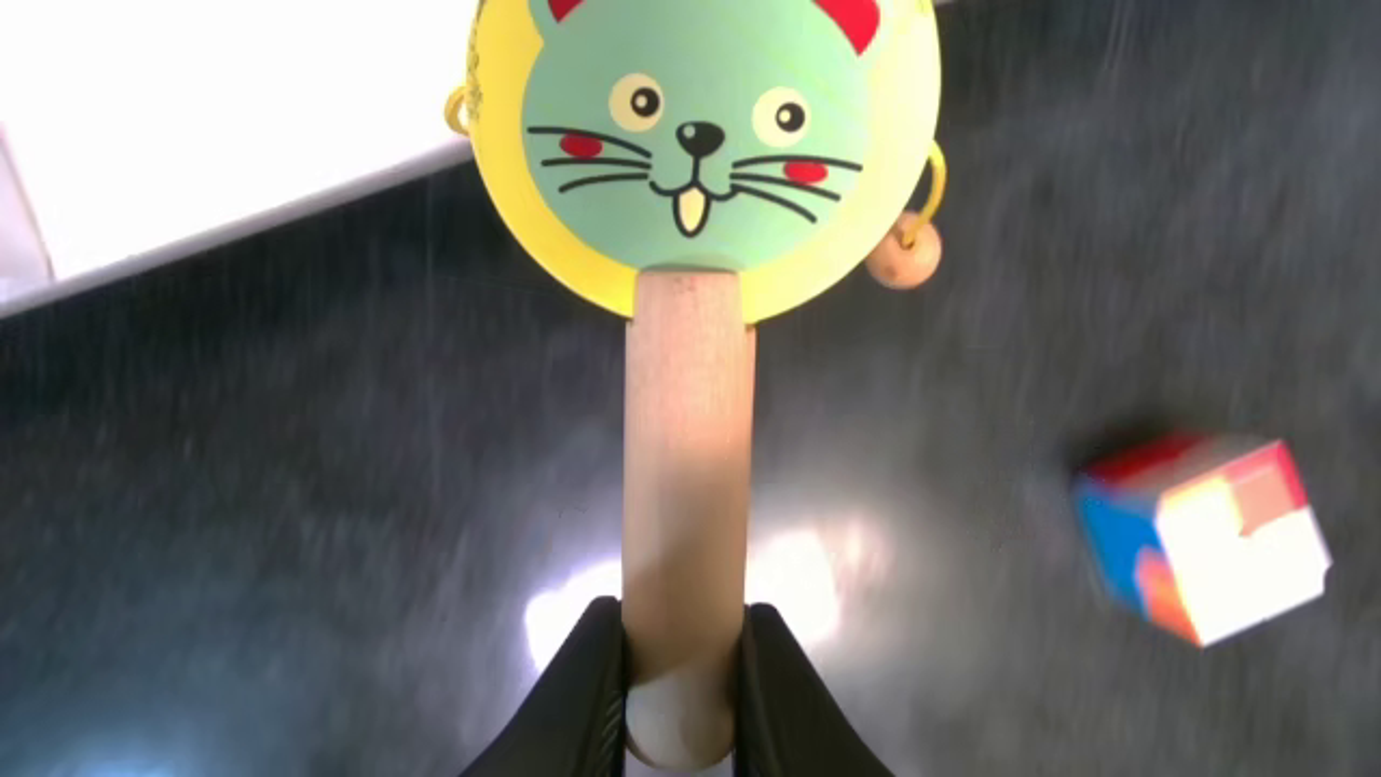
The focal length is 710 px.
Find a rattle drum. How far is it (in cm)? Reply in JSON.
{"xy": [710, 130], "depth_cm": 7.4}
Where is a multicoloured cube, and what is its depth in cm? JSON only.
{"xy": [1207, 542], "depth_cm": 24.8}
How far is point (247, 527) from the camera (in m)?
0.274
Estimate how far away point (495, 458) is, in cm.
27.8
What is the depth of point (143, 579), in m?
0.272
